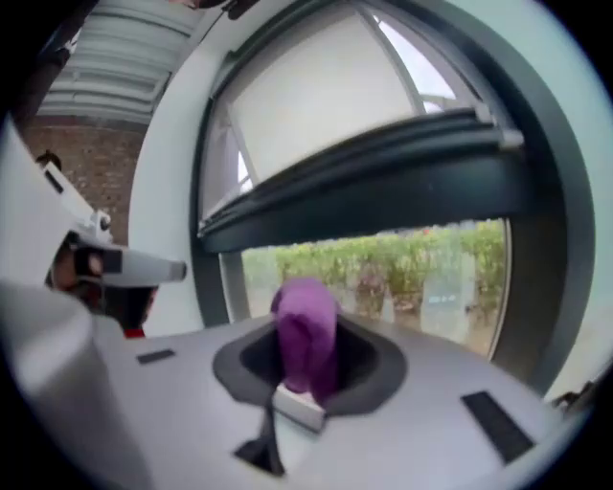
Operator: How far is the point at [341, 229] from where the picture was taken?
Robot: 199 millimetres
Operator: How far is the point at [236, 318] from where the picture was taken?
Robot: 591 millimetres
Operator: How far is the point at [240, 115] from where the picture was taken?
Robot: 605 millimetres
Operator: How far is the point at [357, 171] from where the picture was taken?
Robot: 164 millimetres
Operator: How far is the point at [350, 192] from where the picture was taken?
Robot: 185 millimetres
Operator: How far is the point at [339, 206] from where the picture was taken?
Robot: 196 millimetres
